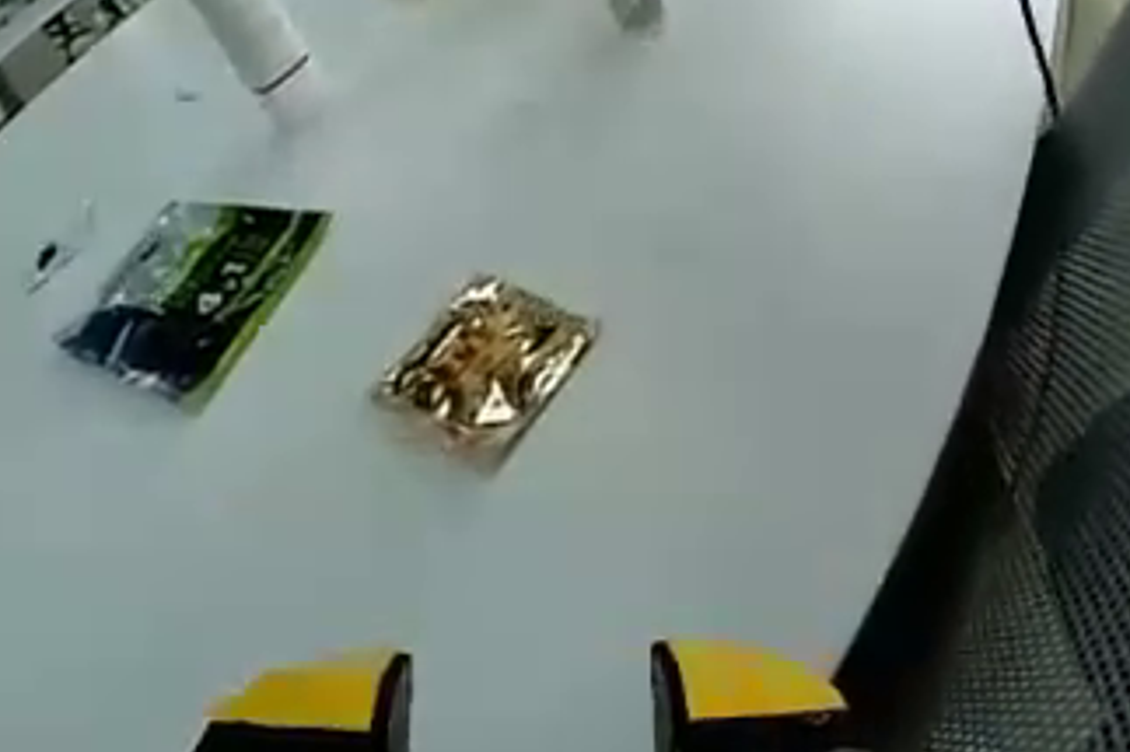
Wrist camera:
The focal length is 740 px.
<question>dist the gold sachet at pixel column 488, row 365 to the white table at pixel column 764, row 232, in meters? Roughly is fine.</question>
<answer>0.11m.</answer>
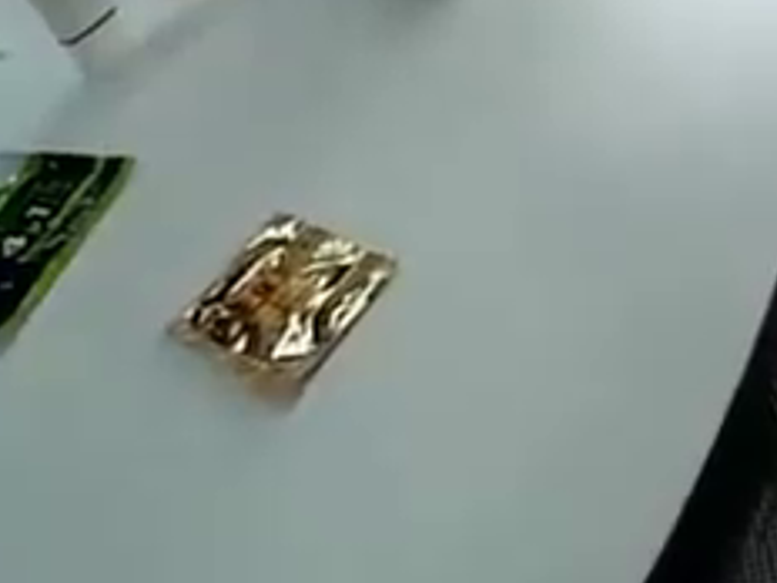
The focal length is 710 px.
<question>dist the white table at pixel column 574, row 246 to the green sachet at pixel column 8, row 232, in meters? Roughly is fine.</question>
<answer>0.27m.</answer>
